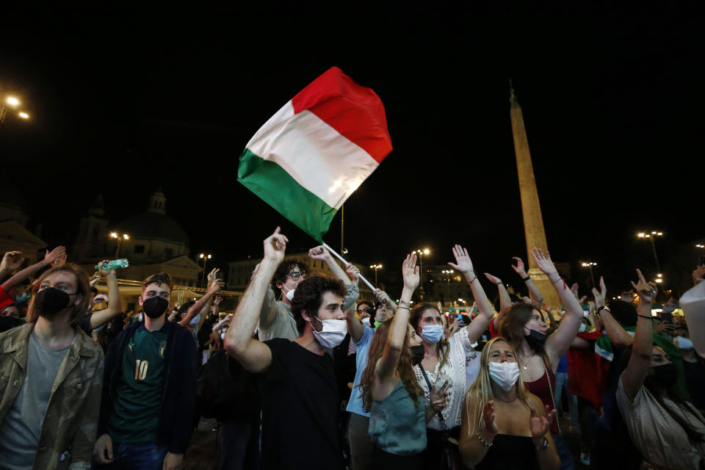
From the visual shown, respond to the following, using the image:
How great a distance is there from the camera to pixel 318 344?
2346 mm

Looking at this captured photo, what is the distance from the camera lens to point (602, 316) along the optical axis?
396 cm

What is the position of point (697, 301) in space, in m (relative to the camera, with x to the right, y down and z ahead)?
(2.52, 0.49, 2.37)

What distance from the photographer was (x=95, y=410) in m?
2.81

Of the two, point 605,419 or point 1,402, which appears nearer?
point 1,402

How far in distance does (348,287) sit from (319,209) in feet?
3.96

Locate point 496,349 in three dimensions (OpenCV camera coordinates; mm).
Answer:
(1372, 1091, 3092)

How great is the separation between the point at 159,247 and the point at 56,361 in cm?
6961

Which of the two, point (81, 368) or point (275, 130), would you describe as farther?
point (275, 130)

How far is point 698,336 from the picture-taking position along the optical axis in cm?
238

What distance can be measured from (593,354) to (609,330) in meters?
1.22

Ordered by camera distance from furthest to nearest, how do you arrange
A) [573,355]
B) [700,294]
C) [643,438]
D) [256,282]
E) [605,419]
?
1. [573,355]
2. [605,419]
3. [643,438]
4. [700,294]
5. [256,282]

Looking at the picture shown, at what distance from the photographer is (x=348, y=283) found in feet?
12.5

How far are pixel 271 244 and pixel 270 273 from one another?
0.71 ft

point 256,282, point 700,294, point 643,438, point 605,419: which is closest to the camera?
point 256,282

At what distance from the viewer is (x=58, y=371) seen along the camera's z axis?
8.55 feet

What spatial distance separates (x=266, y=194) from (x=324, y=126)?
1.26 meters

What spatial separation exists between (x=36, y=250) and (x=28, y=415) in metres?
68.4

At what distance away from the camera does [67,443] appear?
2605 mm

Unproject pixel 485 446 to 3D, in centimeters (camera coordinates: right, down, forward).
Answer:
(105, 168, 257)

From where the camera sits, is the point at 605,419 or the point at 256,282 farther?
the point at 605,419

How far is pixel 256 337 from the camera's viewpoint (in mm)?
4270

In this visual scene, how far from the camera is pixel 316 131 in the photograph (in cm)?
444
